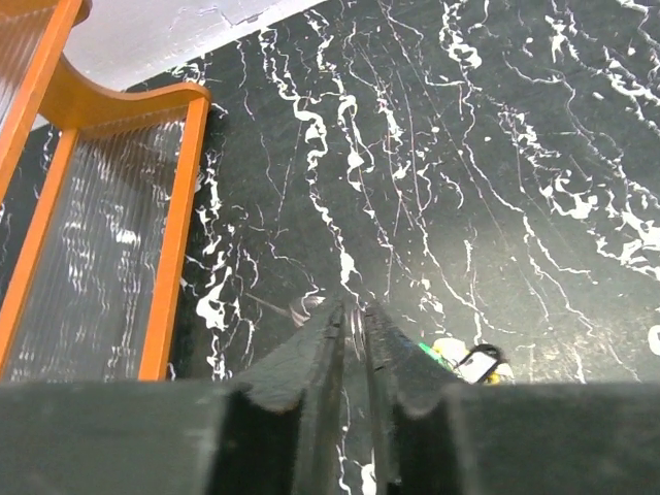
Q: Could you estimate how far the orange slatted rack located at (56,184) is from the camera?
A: The orange slatted rack located at (56,184) appears at a camera distance of 0.50 metres.
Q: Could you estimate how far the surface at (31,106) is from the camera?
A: The surface at (31,106) appears at a camera distance of 0.33 metres.
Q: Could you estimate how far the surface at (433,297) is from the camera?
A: The surface at (433,297) appears at a camera distance of 0.34 metres.
